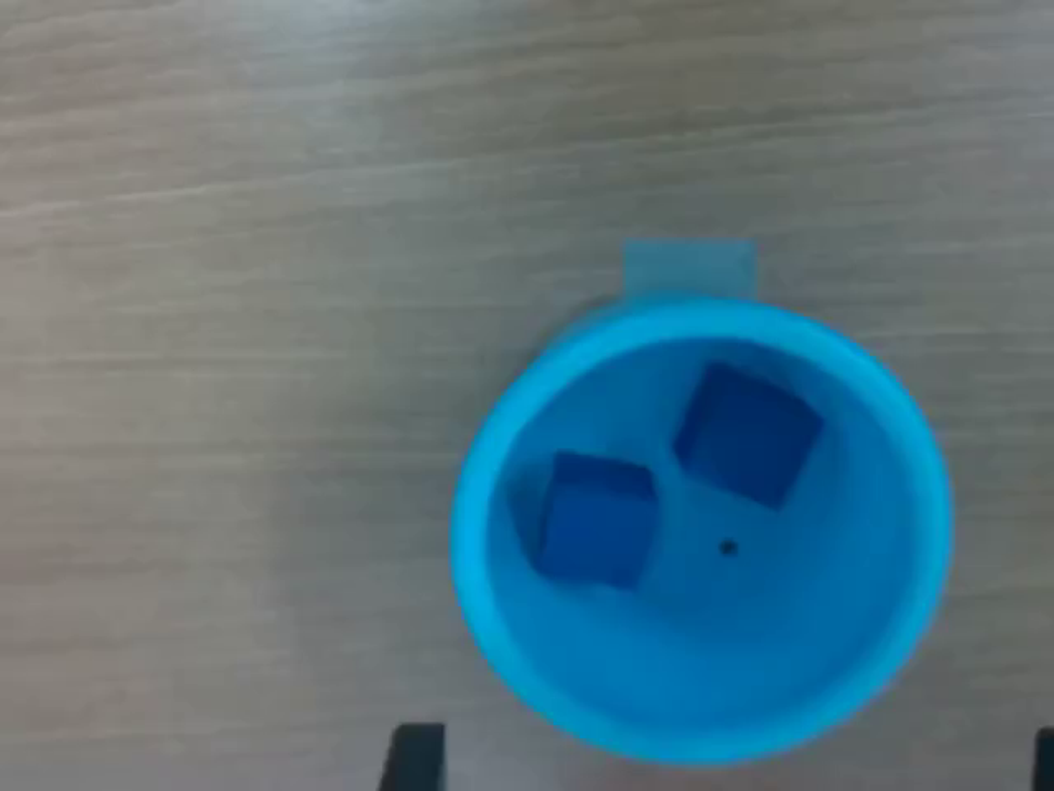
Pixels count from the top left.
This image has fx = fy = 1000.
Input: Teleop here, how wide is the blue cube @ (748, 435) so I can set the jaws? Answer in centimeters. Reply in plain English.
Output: The width of the blue cube @ (748, 435) is 3.1 cm.
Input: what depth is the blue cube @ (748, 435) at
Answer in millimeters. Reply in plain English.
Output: The blue cube @ (748, 435) lies at roughly 245 mm from the camera.
